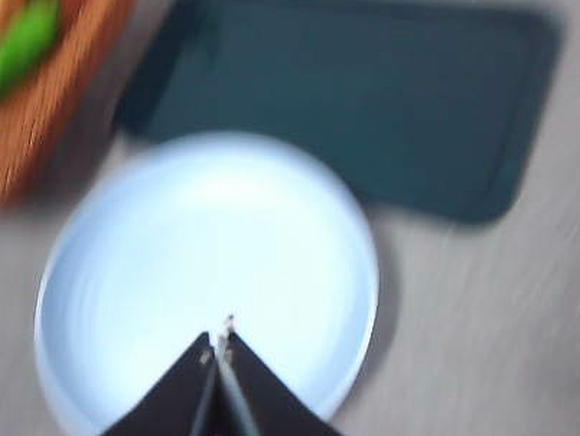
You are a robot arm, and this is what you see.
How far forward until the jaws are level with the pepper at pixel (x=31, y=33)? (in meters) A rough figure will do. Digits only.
0.40

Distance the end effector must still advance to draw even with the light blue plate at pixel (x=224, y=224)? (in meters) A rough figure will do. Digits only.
0.28

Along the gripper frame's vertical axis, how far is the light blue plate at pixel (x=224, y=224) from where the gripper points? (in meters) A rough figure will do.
0.08 down

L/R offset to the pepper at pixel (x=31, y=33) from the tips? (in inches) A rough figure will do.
5 left

